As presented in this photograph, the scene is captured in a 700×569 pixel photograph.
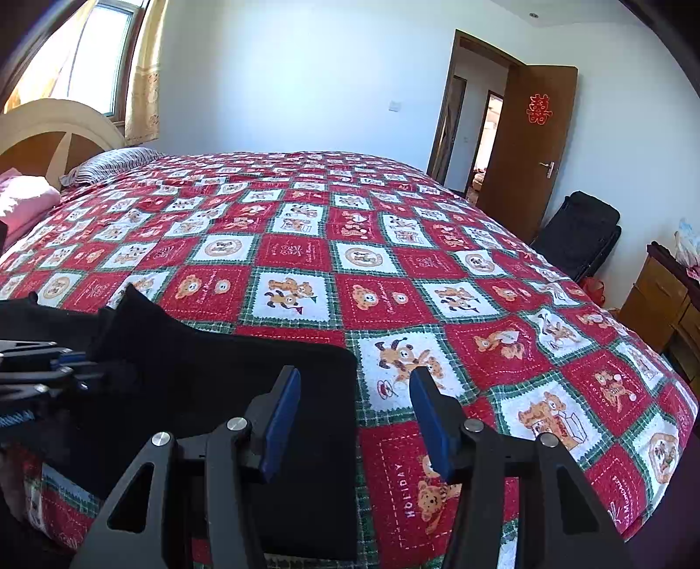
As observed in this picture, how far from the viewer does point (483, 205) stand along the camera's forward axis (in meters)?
2.657

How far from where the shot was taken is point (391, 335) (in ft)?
0.781

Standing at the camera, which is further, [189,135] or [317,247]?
[189,135]

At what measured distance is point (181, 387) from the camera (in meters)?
0.141

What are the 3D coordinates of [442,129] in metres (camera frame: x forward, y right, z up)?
(2.046, 0.835, 1.612)

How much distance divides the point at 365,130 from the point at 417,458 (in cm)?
244.2

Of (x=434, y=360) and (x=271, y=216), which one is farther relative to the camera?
(x=271, y=216)

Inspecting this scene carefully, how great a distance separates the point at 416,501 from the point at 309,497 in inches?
2.41

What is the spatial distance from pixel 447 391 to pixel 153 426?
20.2cm

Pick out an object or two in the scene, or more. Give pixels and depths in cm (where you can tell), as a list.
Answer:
- wooden dresser (661, 298)
- quilt (394, 263): 36.5 cm
- brown door (525, 145): 183.5 cm
- black suitcase (578, 237): 140.2 cm
- headboard (48, 131)
- striped pillow (114, 162)

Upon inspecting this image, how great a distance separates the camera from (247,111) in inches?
67.60

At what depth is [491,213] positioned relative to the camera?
252.4 cm

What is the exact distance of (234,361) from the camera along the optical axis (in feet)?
0.550

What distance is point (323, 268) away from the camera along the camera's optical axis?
325 mm

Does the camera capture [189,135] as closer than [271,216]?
No

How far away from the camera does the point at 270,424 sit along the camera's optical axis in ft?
0.235

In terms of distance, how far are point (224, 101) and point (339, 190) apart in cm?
202.3

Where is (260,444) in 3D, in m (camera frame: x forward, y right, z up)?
(0.064, -0.026, -0.040)
